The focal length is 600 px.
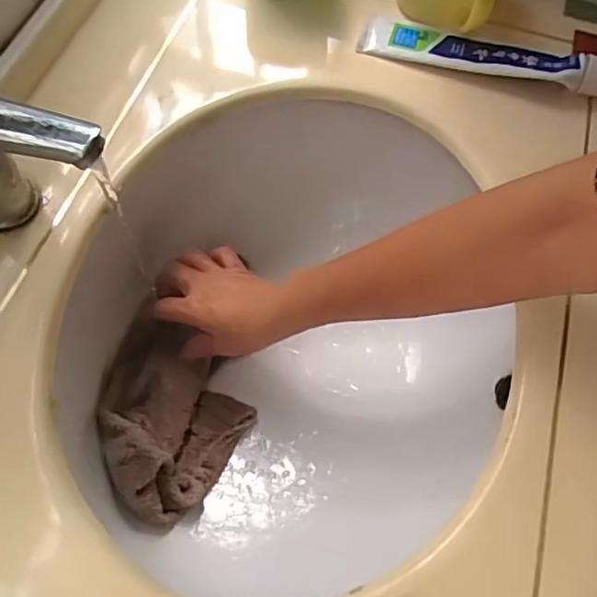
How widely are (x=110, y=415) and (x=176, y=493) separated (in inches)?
3.25

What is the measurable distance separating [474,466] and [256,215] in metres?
0.309

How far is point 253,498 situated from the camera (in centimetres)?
51.2

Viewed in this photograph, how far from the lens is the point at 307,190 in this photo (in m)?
0.589

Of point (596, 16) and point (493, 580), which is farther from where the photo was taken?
point (596, 16)

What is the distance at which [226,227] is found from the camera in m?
0.607

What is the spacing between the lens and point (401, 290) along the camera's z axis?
413 mm

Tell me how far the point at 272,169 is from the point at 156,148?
0.135m

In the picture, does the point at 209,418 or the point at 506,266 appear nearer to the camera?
the point at 506,266

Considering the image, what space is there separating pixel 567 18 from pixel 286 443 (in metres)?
0.482

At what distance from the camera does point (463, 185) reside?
56.5 centimetres

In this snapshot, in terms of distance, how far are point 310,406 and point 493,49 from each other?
363 millimetres

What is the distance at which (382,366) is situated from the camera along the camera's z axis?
55.9 cm

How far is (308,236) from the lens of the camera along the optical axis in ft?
2.008

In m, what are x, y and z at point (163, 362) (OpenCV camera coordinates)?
(-0.124, 0.057, 0.553)

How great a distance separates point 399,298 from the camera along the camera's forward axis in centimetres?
41.8

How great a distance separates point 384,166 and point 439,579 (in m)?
0.358

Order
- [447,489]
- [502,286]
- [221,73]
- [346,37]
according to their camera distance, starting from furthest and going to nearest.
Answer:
[221,73]
[346,37]
[447,489]
[502,286]

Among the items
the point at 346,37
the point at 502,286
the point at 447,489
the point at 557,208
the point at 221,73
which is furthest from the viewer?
the point at 221,73

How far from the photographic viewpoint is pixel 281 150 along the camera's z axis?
1.853 feet

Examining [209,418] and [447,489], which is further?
[209,418]

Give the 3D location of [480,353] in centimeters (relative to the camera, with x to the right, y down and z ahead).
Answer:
(15.1, 4.4, 49.5)

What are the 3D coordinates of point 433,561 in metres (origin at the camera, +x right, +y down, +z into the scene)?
(0.079, 0.153, 0.359)
